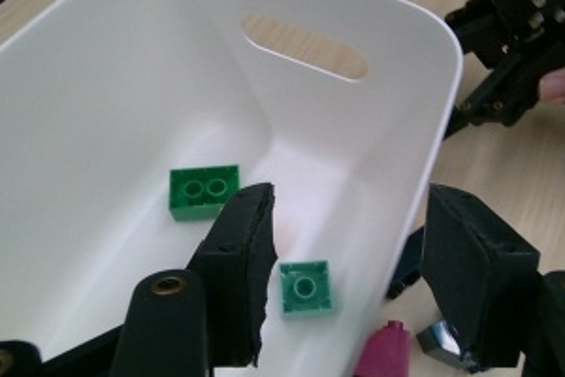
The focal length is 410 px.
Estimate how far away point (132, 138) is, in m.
0.270
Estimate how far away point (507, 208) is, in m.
0.313
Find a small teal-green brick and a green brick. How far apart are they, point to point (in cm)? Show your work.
Small teal-green brick: at (307, 287), depth: about 25.5 cm
Green brick: at (204, 191), depth: about 28.3 cm
Gap in the image plane: about 9.4 cm
Depth gap = 28.3 - 25.5 = 2.8 cm
Total distance = sqrt(gap in the image plane^2 + depth gap^2) = sqrt(9.4^2 + 2.8^2) = 9.8 cm
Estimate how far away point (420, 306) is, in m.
0.276
